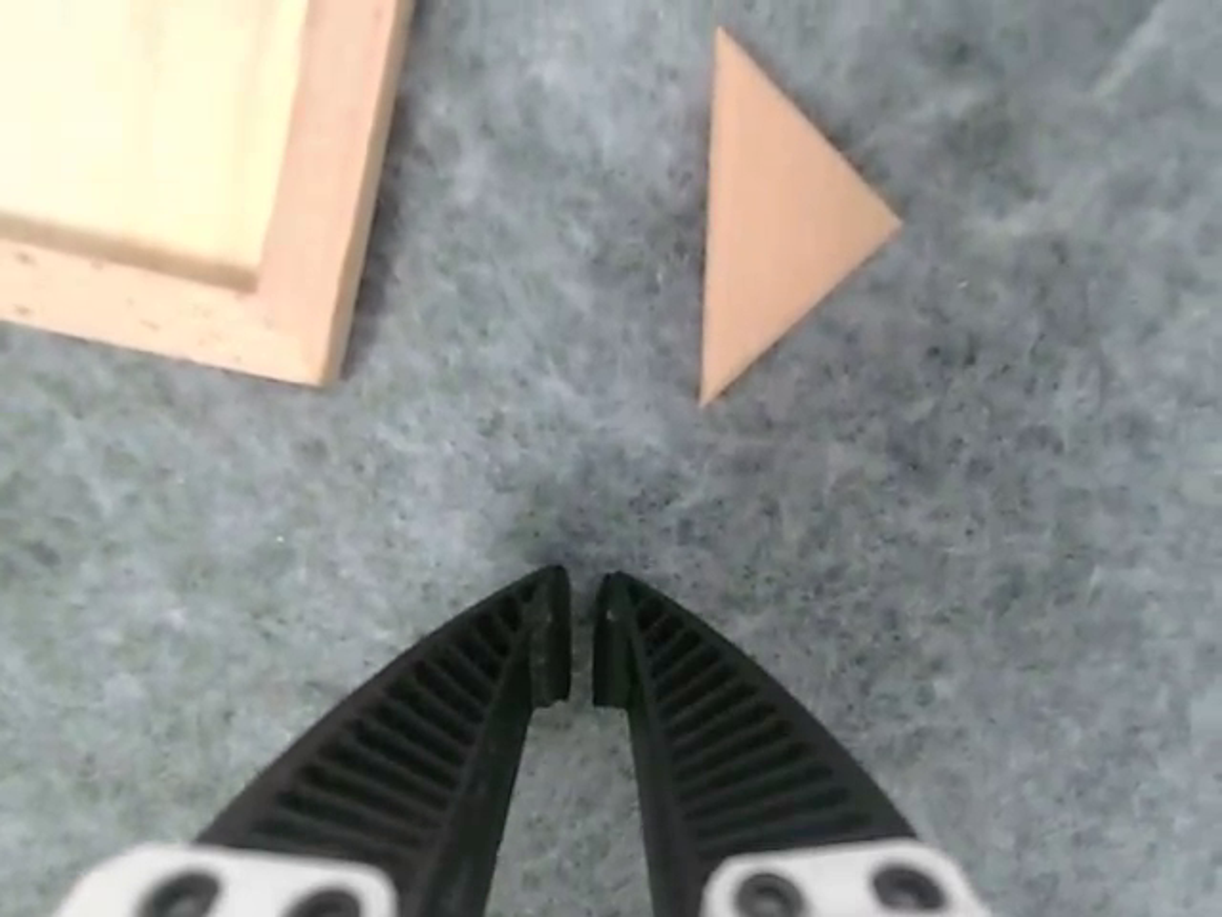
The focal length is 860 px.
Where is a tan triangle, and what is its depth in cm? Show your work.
Pixel: (774, 213)
Endpoints: (708, 215), (901, 223)
Span in the image = √((901 − 708)² + (223 − 215)²) = 193 px
True span ≈ 2.5 cm
Distance from the camera = focal length × true span ÷ span in the image = 860 × 2.5 ÷ 193 = 11.1 cm
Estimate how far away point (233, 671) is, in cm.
12.0
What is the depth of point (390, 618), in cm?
12.1
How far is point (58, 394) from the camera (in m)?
0.11
